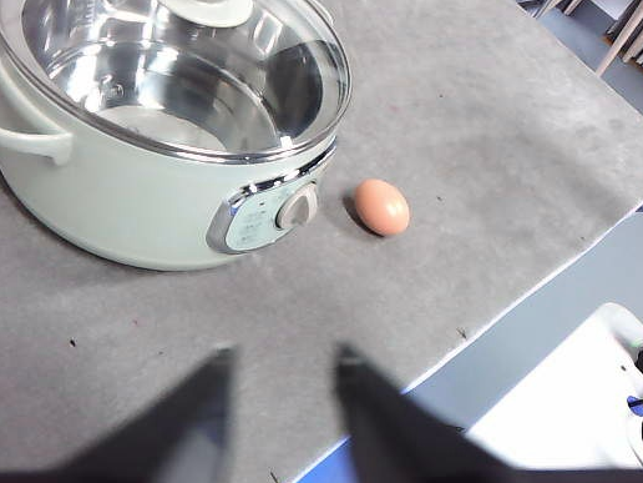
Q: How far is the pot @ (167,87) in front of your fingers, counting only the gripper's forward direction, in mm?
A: I'd say 403 mm.
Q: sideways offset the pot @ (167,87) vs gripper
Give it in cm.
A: 10.4 cm to the left.
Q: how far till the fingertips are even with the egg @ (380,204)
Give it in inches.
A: It's 15.0 in.
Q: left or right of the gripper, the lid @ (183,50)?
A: Left for the lid @ (183,50).
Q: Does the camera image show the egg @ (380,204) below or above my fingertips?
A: In the camera image, the egg @ (380,204) is above the fingertips.
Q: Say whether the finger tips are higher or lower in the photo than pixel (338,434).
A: The finger tips are higher in the photo.
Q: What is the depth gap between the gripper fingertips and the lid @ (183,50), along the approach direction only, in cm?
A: I'd say 39.5 cm.
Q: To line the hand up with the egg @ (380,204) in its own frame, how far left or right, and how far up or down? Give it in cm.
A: You'd move 8.6 cm to the right and 7.1 cm down.
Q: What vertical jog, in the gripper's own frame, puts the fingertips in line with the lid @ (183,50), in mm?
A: It's 60 mm up.
